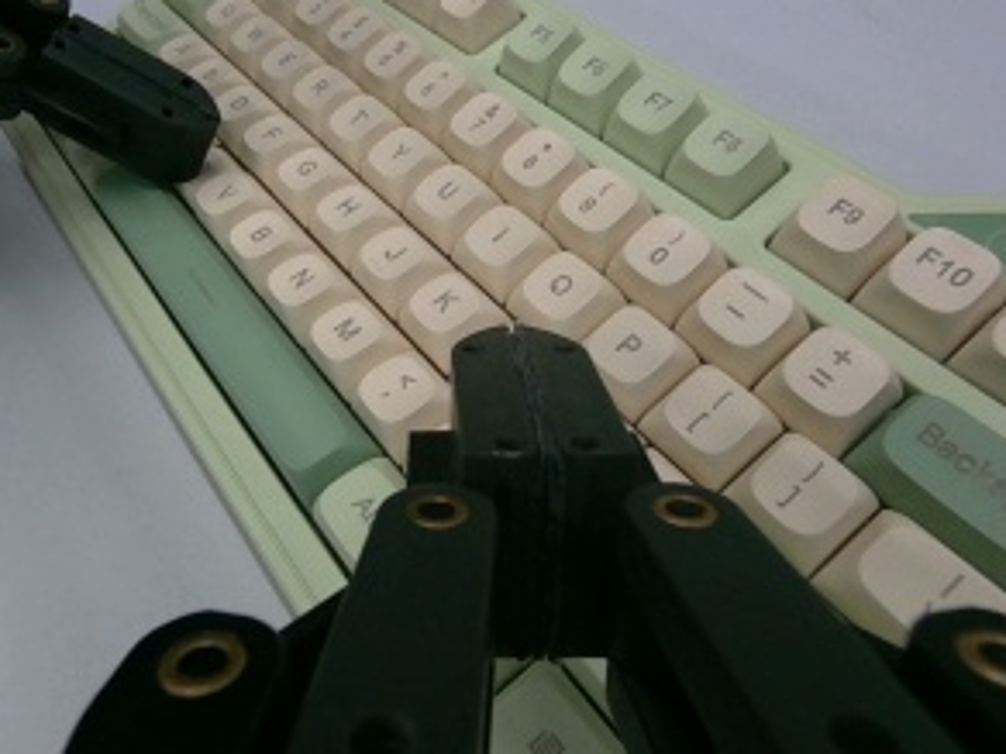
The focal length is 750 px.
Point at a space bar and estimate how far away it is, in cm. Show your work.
Location: (308, 432)
Edges: (193, 342), (254, 297)
Apparent size = √((254 − 193)² + (342 − 297)²) = 76 px
Real size ≈ 1.6 cm
Distance = focal length × real size / apparent size = 750 × 1.6 / 76 = 15.8 cm
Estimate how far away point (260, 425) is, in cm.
15.0
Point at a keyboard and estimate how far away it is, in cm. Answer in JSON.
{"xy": [887, 352], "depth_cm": 13.0}
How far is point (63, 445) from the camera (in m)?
0.187
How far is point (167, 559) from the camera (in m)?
0.164
